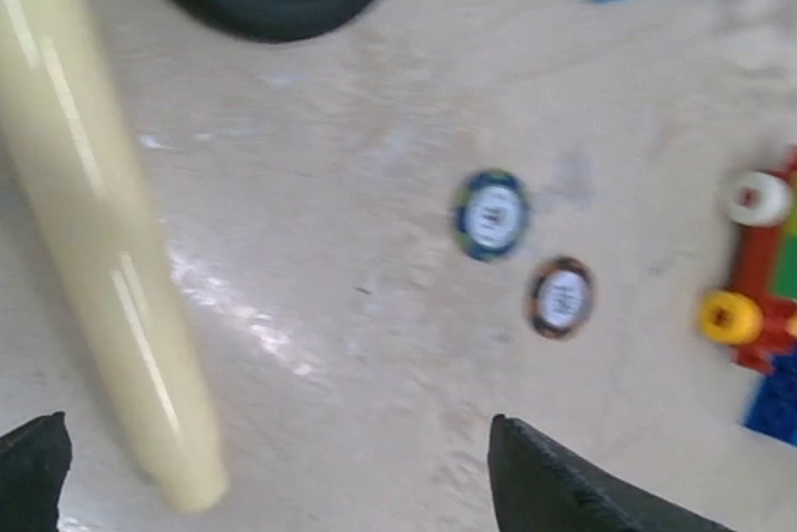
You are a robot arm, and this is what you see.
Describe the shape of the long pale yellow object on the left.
Long and cylindrical
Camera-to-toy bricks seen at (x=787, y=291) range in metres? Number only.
0.374
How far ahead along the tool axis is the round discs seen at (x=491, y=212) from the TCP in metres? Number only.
0.160
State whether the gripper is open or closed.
The gripper is open.
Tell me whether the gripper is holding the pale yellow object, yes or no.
No, the gripper isn't holding the pale yellow object.
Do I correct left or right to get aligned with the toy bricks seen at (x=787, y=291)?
right
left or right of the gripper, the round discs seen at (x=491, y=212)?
right
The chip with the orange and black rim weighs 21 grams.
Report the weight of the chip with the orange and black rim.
The chip with the orange and black rim weighs 21 grams.
